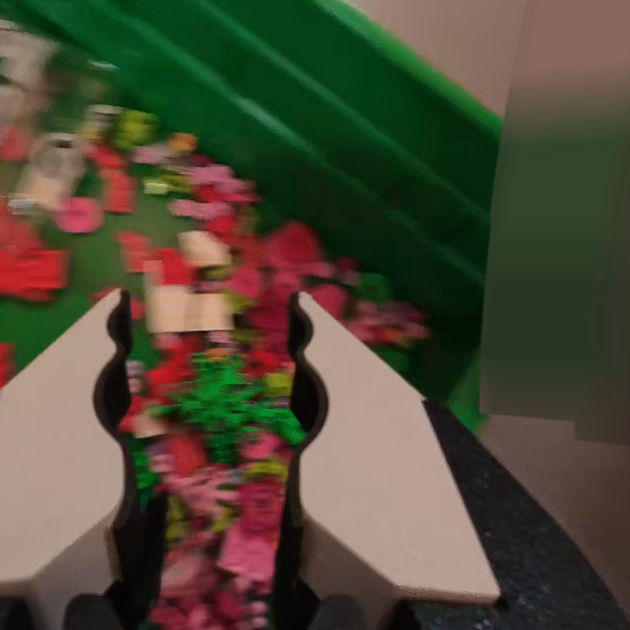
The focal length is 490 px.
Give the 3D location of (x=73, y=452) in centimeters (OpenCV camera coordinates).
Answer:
(-4.0, 2.3, 7.3)

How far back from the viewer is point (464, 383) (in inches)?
8.02

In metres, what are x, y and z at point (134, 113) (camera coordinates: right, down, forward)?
(-0.081, -0.089, 0.209)

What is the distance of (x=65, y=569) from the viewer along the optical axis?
57 mm

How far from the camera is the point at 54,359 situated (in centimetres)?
9.3

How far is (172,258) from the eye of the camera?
20.3cm

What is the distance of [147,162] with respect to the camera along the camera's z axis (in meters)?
0.210

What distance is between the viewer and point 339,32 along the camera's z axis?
144 millimetres

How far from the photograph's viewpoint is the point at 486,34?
0.943 feet

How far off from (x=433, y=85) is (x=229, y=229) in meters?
0.103

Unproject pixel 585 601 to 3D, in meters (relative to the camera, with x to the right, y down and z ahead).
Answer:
(0.033, 0.036, 0.068)

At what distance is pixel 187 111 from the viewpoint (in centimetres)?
19.9

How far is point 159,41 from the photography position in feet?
0.563

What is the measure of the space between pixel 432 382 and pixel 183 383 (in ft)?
0.348
